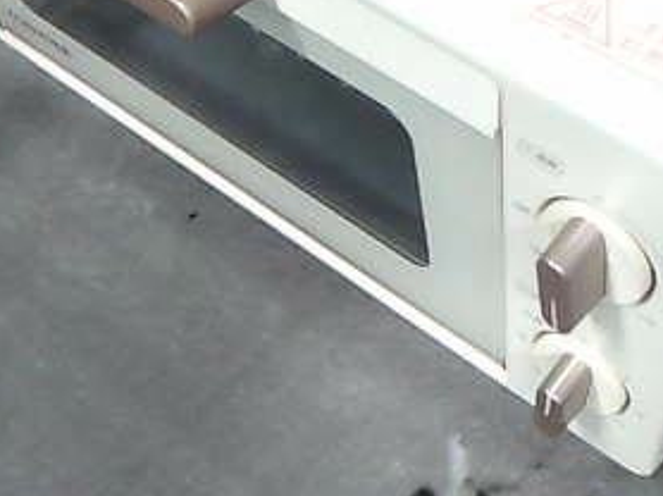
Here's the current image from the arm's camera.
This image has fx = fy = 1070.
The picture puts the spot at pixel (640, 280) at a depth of 0.271 m.
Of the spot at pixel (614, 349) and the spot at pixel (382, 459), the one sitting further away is the spot at pixel (382, 459).
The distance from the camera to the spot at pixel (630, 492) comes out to 0.397 m.
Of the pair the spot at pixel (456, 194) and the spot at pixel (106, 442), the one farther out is the spot at pixel (106, 442).
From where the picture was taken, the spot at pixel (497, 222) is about 0.312 m away.
